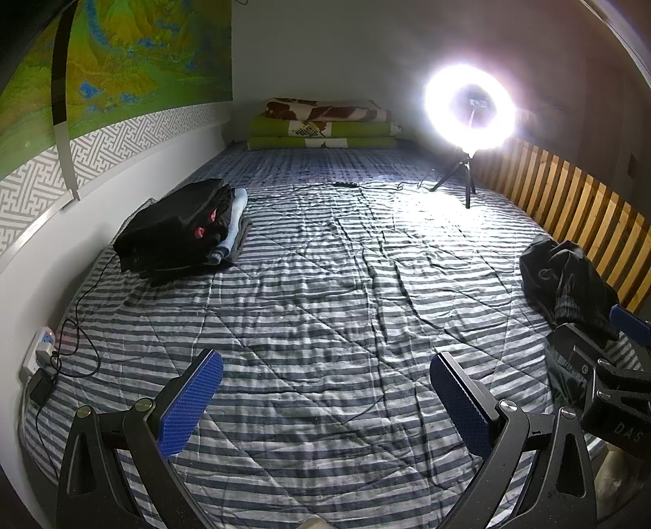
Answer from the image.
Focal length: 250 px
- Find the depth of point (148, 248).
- ~0.354 m.
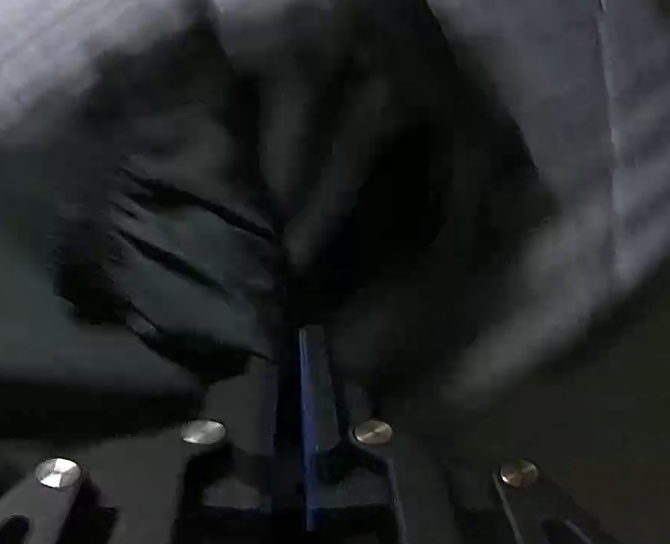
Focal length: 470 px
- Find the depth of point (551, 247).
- ~0.162 m.
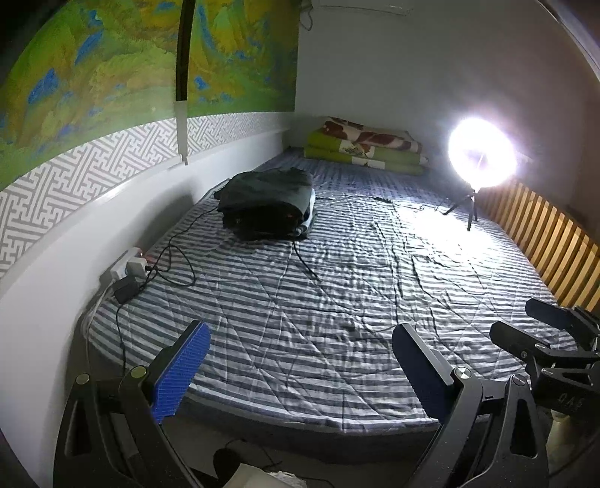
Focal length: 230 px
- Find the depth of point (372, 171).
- ~1.382 m.
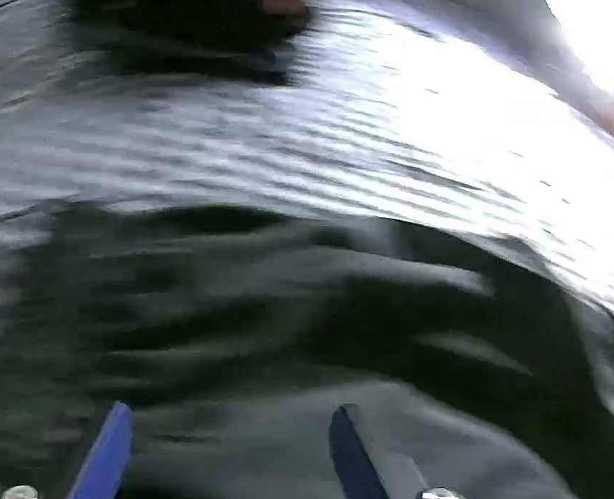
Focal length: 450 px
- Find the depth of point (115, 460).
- ~0.089 m.
